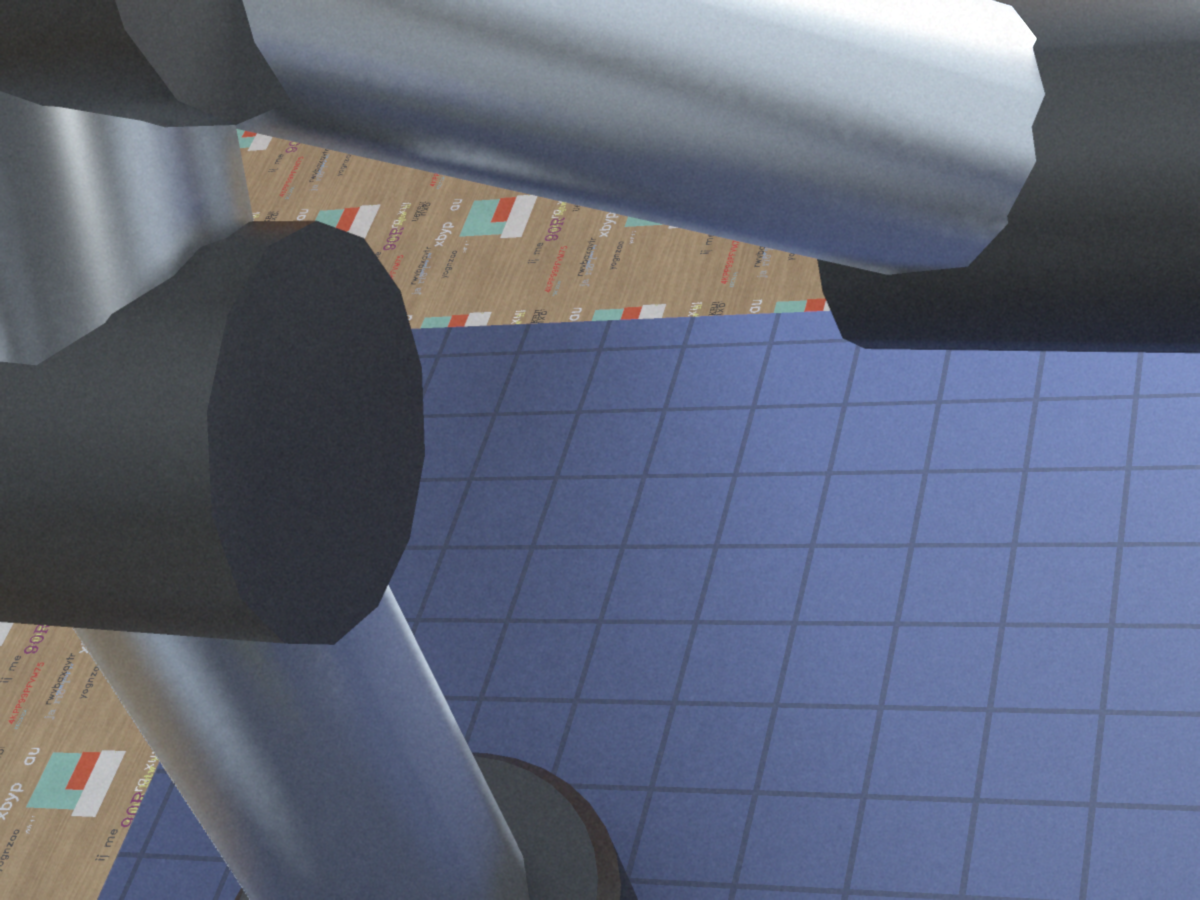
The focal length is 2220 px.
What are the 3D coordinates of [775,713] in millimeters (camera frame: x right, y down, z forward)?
(43, 64, 540)

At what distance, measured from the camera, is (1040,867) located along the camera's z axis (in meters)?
0.49

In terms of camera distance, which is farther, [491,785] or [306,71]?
[491,785]

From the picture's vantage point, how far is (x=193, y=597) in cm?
35.1

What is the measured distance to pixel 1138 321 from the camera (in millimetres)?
407

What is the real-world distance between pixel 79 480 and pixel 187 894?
9.00 inches

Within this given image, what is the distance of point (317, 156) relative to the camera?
2332mm

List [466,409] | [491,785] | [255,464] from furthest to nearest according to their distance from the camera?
1. [466,409]
2. [491,785]
3. [255,464]

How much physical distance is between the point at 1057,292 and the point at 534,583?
224mm

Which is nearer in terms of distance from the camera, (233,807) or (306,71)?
(306,71)

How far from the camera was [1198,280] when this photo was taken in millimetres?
393

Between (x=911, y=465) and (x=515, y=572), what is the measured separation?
0.359 feet

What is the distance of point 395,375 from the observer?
0.39 m

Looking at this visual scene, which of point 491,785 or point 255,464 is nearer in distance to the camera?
point 255,464

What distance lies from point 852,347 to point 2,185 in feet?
1.08

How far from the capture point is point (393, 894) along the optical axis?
437 mm

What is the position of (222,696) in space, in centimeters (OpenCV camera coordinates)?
(-6.6, 4.3, 39.1)

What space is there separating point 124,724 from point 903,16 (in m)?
1.51

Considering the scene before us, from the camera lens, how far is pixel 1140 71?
391 millimetres

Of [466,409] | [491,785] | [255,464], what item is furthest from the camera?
[466,409]

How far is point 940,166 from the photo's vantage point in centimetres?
39.1

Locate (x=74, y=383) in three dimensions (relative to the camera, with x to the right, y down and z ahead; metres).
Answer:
(-0.082, -0.010, 0.348)

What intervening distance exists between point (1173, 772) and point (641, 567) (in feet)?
0.50
